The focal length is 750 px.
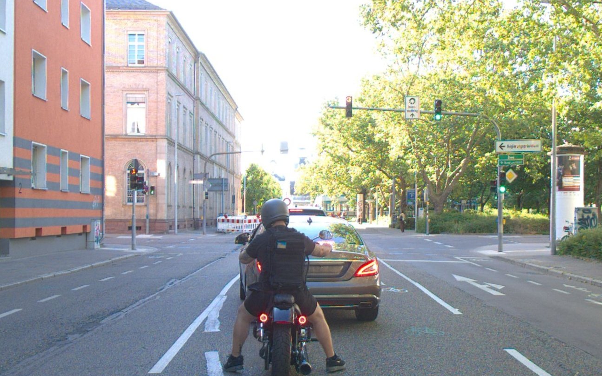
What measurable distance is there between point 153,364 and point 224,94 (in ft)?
239

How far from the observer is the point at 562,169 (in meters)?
32.0

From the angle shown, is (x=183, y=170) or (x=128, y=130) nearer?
(x=128, y=130)

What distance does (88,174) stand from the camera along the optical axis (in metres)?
29.7

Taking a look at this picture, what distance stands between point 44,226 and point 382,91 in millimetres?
32909

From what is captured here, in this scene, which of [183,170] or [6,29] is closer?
[6,29]

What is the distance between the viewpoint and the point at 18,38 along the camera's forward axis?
22293 millimetres

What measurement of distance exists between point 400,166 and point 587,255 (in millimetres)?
45356

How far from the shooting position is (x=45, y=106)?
24565 mm

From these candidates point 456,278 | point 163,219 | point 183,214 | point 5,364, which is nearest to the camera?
point 5,364

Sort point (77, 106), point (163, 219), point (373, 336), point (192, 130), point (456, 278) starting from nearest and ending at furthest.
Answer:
point (373, 336)
point (456, 278)
point (77, 106)
point (163, 219)
point (192, 130)

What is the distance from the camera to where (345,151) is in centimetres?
7760

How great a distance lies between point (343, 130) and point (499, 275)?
56.1 m

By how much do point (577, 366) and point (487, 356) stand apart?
0.93m

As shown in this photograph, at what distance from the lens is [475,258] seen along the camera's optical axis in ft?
86.3

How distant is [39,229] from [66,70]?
18.8 feet

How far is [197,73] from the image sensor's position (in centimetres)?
6108

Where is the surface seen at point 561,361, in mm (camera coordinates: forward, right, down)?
(7901, 2777, 1759)

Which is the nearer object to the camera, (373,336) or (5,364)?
(5,364)

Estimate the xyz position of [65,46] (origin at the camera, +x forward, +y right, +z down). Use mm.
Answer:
(26751, -8241, -4717)

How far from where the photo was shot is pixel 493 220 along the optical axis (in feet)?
170

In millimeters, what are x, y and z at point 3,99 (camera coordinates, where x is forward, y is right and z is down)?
(21568, -8417, -2387)

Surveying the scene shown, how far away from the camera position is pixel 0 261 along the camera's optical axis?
21130mm
